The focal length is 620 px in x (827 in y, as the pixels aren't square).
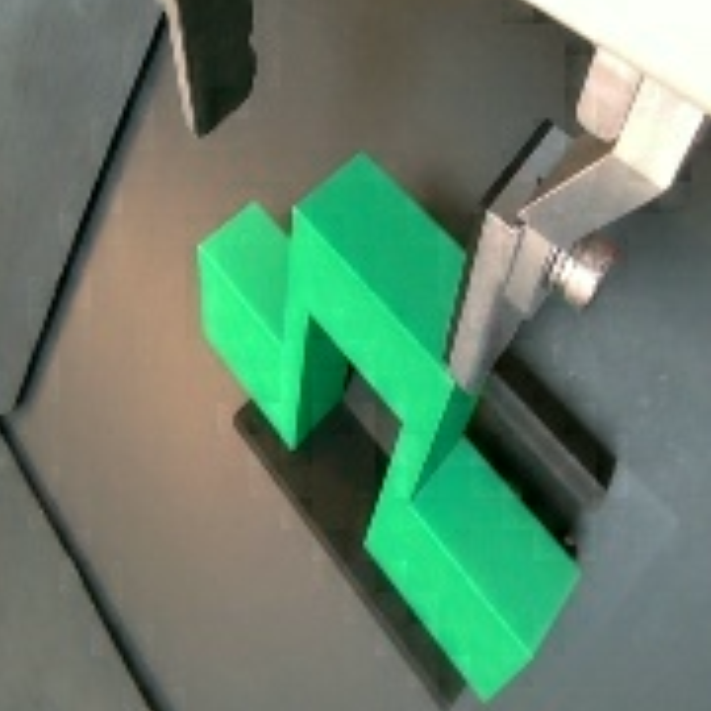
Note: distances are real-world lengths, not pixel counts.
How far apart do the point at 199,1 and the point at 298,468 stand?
0.15m

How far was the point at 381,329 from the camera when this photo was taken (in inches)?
6.83

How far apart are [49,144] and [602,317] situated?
280mm

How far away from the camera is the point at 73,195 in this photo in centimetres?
33.1

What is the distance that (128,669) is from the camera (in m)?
0.34

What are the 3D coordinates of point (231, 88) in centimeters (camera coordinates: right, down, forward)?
(-3.3, -5.2, 15.8)

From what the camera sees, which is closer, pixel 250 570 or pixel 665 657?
pixel 665 657

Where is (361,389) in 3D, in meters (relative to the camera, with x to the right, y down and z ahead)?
(0.002, 0.011, 0.267)

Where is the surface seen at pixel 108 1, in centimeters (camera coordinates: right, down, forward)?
(-12.6, -13.6, 30.0)

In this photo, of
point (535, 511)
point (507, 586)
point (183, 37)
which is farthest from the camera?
point (535, 511)

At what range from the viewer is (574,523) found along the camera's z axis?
239 mm

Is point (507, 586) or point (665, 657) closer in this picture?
point (507, 586)

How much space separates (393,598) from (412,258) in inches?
4.23

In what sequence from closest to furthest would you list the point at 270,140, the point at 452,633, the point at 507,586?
the point at 507,586 → the point at 452,633 → the point at 270,140

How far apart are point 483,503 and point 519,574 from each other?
2.0 centimetres

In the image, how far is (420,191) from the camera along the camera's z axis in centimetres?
26.1

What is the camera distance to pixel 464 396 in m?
0.18

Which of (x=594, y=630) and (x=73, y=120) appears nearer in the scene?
(x=594, y=630)

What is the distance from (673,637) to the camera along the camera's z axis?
227mm

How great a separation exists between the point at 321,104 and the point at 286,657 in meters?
0.20

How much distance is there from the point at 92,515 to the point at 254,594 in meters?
0.12

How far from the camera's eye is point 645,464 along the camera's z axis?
22.9 centimetres

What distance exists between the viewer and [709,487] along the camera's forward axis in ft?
0.73
